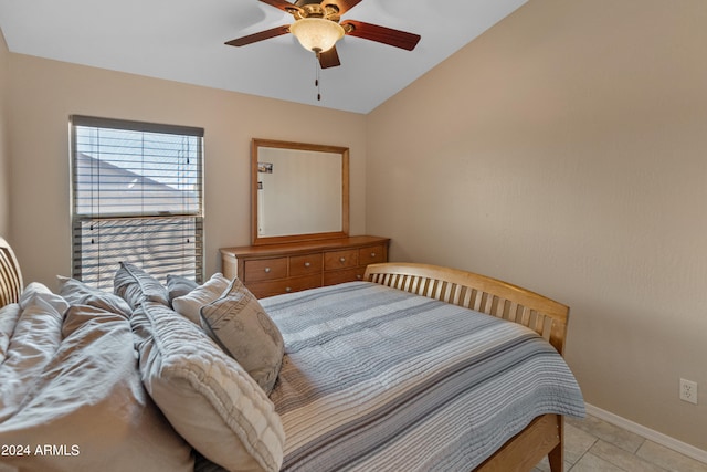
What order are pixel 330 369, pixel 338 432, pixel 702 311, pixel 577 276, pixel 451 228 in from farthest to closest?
pixel 451 228
pixel 577 276
pixel 702 311
pixel 330 369
pixel 338 432

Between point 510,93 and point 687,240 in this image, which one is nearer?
point 687,240

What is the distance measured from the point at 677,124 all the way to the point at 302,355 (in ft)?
7.73

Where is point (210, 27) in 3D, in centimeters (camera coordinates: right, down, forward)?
(-93, -136, 229)

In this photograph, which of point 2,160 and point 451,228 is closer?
point 2,160

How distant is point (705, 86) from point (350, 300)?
2.23m

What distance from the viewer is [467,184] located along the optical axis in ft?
10.0

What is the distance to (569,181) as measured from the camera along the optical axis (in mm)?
2416

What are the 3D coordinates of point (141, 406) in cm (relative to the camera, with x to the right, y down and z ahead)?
(-48, 38, 80)

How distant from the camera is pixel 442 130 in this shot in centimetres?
323

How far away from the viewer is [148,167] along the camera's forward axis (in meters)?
2.74

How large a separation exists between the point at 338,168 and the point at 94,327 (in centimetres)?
302

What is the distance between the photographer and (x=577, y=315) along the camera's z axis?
2410 mm

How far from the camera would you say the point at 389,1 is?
231 cm

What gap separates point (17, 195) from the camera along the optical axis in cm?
227

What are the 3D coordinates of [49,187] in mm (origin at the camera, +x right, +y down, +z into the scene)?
(-2039, -326, 2367)

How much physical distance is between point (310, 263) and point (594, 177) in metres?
2.24

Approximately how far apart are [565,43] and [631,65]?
0.46m

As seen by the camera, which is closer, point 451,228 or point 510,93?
point 510,93

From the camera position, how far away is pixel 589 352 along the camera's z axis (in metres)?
2.37

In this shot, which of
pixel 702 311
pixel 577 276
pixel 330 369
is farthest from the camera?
pixel 577 276

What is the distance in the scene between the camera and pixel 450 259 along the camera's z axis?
10.6ft

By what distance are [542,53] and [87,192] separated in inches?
133
